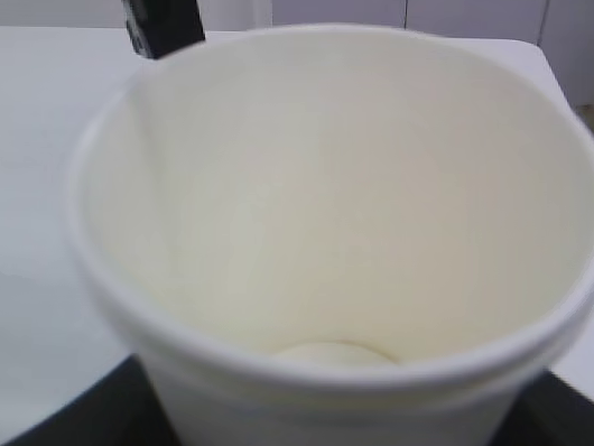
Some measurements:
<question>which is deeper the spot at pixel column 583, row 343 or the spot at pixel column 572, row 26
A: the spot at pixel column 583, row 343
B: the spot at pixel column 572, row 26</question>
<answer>B</answer>
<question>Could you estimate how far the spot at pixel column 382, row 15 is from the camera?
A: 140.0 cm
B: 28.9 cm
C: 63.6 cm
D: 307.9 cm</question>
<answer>A</answer>
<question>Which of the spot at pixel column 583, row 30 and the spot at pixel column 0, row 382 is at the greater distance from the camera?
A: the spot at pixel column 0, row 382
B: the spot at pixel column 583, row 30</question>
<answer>B</answer>
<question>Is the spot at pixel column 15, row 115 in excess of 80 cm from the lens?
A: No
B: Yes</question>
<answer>A</answer>
